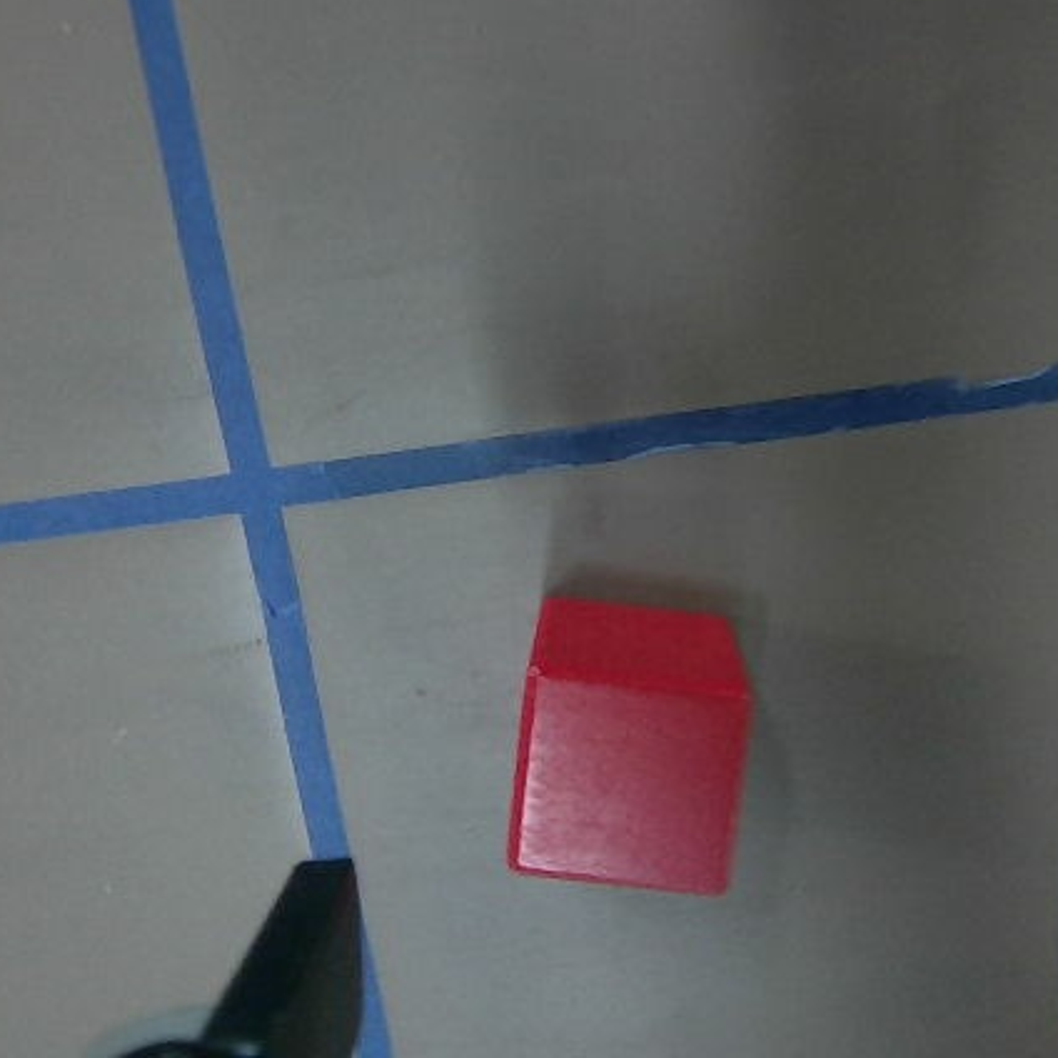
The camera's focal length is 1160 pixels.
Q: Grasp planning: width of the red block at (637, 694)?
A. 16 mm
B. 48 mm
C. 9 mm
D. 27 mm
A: B. 48 mm
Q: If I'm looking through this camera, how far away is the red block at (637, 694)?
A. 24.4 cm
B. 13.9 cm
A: A. 24.4 cm
